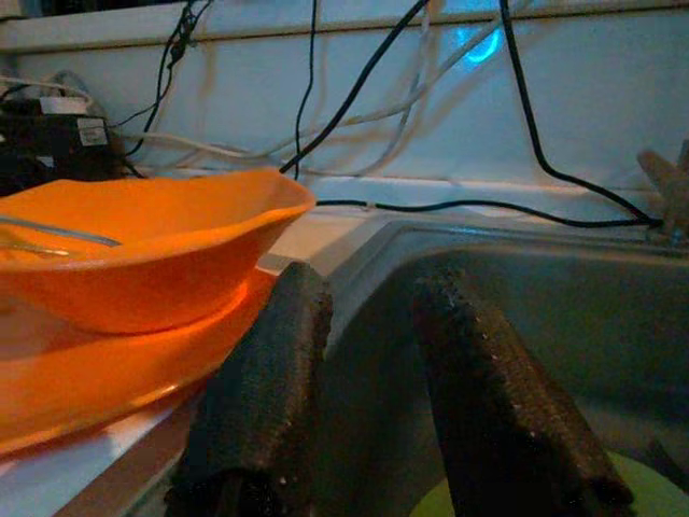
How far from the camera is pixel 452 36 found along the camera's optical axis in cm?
43.5

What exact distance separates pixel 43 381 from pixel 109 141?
1.704ft

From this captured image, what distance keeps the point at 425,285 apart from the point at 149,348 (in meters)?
0.160

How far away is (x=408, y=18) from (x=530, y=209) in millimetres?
224

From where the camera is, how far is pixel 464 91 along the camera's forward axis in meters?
0.458

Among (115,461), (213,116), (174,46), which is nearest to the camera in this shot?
(115,461)

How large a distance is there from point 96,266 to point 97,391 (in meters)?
0.054

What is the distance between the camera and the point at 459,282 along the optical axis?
89mm

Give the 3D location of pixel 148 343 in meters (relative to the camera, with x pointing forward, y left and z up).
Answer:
(0.209, 0.096, -0.044)

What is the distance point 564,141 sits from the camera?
0.440 metres

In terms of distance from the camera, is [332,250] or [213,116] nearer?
[332,250]

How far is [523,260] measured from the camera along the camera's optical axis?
0.388 m

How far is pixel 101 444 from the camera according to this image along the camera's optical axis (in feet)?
0.483

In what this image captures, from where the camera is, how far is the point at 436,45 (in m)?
0.444

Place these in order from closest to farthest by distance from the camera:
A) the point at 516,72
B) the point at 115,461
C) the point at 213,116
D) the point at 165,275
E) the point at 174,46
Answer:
the point at 115,461
the point at 165,275
the point at 516,72
the point at 174,46
the point at 213,116

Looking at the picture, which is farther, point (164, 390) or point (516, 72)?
point (516, 72)

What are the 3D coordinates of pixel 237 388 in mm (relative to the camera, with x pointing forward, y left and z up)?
(62, 16, -19)

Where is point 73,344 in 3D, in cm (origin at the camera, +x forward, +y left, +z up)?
(20.8, 13.2, -4.4)

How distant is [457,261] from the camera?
0.395 m

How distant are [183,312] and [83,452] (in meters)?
0.077

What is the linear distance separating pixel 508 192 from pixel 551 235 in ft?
0.268

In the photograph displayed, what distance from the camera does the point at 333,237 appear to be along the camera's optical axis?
1.370 ft

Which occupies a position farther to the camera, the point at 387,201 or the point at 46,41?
the point at 46,41
